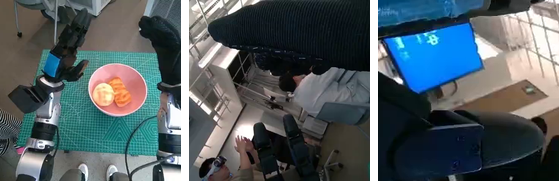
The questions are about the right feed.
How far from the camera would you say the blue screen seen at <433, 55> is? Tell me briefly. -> 1.34 m.
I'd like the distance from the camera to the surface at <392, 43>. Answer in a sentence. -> I'd say 1.27 m.
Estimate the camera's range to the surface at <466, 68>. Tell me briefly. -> Depth: 1.41 m.
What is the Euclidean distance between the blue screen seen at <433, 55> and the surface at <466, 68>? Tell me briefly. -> About 0.16 m, straight-line.
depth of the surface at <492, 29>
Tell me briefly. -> Around 5.34 m.
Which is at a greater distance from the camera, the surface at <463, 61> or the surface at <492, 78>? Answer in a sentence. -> The surface at <492, 78> is the farther one.
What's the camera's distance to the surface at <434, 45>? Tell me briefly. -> 1.33 m or so.
